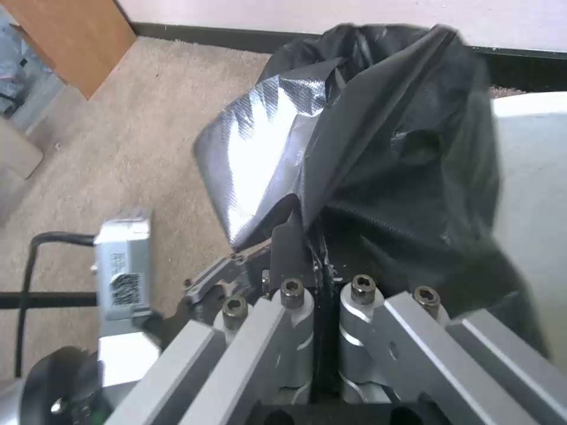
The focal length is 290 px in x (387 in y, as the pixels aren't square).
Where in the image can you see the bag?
(260, 153)

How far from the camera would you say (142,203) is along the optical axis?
0.759 m

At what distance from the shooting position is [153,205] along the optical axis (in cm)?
73.7
